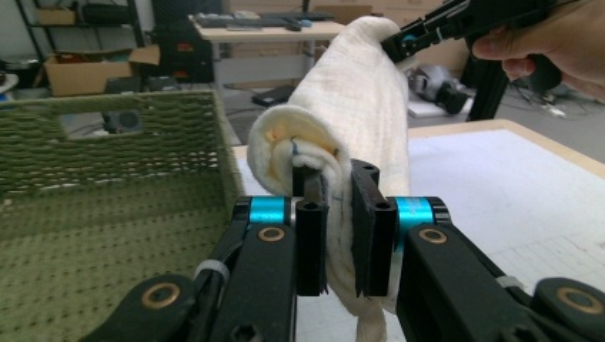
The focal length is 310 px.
- camera-nearest of pixel (151, 270) and pixel (297, 24): pixel (151, 270)
- camera-nearest of pixel (555, 297) and pixel (64, 86): pixel (555, 297)
- camera-nearest of pixel (149, 274) and pixel (80, 150): pixel (149, 274)
- sensor-to-pixel (388, 53) distance: 28.2 cm
- Euclidean pixel (388, 53)–pixel (297, 24): 141.0 cm
- distance between pixel (80, 150) and pixel (151, 270): 18.6 cm
